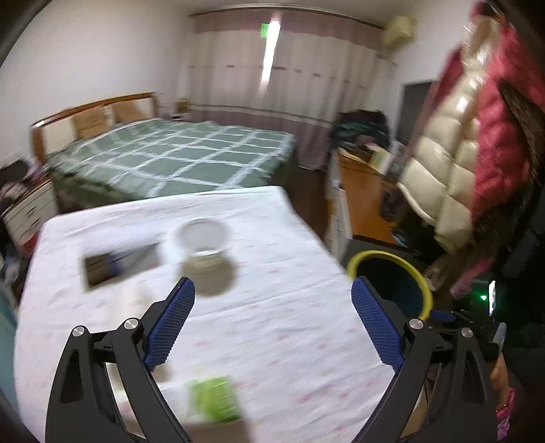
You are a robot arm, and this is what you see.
Query: Depth of the white cloth at 272,323 from the viewer? Use a full sentence.
Result: From the viewpoint of this photo, the white cloth at 272,323 is 26.1 cm away.
Query: Tell me how far it is between the white cloth at 272,323 and the orange desk at 361,197. Reply in plain English.
Result: Straight-line distance, the white cloth at 272,323 to the orange desk at 361,197: 102.2 cm.
Query: Is the green wrapper at 215,398 nearer to the camera than the orange desk at 361,197, or the other way round? Use a full sentence.
Result: Between the orange desk at 361,197 and the green wrapper at 215,398, the one more in the foreground is the green wrapper.
